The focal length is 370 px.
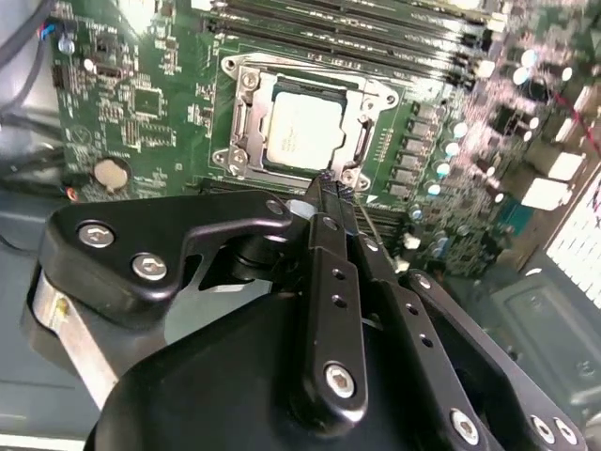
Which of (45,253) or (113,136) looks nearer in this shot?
(45,253)

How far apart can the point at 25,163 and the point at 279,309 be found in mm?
245

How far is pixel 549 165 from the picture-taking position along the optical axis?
0.703ft

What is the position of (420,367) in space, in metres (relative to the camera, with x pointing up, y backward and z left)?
(-0.028, -0.073, -0.024)

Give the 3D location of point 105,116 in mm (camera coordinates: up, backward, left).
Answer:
(64, -220, 115)

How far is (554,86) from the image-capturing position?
0.214 meters

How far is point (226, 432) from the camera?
0.054 meters

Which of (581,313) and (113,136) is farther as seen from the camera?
(113,136)

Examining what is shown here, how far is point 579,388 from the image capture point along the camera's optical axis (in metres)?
0.172

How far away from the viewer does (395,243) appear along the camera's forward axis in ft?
0.861

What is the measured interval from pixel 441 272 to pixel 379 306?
20.4 cm

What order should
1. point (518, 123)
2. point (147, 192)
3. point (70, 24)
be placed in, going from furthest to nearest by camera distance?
1. point (147, 192)
2. point (518, 123)
3. point (70, 24)

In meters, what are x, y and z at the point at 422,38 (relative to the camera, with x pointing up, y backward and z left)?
(0.100, -0.199, -0.066)

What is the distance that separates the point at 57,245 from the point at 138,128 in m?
0.178

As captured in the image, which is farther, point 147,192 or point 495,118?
point 147,192

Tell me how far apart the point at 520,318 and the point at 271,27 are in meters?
0.214

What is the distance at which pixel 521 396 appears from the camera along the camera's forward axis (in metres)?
0.083

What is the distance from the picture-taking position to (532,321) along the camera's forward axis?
209 millimetres

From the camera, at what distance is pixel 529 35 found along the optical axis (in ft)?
0.659

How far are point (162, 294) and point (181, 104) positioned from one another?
17.6cm

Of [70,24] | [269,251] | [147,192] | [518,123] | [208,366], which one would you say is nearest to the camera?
[208,366]

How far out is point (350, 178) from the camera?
23.7 centimetres

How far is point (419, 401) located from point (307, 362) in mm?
23
